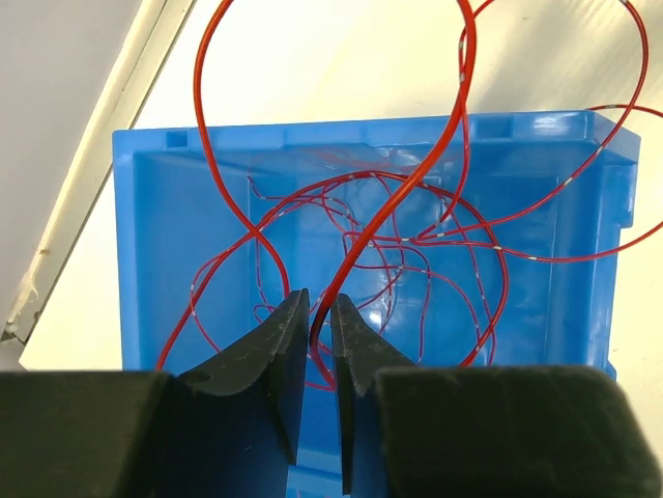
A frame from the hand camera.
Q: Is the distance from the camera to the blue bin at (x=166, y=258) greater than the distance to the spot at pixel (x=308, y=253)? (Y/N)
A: N
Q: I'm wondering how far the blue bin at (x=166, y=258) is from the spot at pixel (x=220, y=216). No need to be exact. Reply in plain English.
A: The Euclidean distance from the spot at pixel (x=220, y=216) to the blue bin at (x=166, y=258) measures 52 millimeters.
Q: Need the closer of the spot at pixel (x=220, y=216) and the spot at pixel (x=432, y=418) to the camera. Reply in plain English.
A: Out of the spot at pixel (x=220, y=216) and the spot at pixel (x=432, y=418), closest to the camera is the spot at pixel (x=432, y=418).
